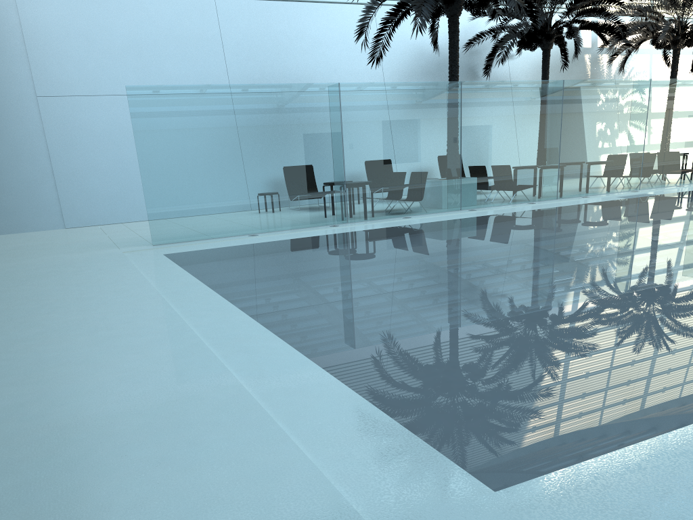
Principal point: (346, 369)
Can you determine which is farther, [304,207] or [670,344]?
[304,207]

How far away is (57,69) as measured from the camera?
15.0m

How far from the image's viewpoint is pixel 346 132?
460 inches

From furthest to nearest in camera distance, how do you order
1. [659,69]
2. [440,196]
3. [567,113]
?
[659,69] → [567,113] → [440,196]

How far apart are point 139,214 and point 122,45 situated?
14.4ft

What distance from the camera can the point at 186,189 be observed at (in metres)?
10.7

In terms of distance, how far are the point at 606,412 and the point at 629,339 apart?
4.41ft

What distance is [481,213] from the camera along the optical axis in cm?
1274

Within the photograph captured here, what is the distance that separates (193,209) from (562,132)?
890 centimetres

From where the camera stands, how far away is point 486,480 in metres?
2.54

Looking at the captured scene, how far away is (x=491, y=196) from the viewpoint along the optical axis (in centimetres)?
1357

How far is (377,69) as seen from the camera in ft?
60.8

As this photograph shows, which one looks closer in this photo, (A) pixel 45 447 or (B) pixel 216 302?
(A) pixel 45 447

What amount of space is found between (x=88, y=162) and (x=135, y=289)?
1056 cm

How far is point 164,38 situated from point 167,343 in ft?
48.3

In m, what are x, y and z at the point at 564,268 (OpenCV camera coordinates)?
(2.48, -1.15, 6.71)

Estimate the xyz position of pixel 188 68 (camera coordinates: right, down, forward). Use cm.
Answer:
(-436, -830, 1627)

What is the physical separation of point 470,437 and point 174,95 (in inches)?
376

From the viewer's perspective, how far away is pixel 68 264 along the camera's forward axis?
30.1 feet

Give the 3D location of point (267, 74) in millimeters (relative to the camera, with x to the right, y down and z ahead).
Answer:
(-2293, -8596, 17159)

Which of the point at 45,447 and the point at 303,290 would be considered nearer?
the point at 45,447

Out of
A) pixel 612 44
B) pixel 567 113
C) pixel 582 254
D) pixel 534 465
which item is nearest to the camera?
pixel 534 465

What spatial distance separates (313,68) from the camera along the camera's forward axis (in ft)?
58.1
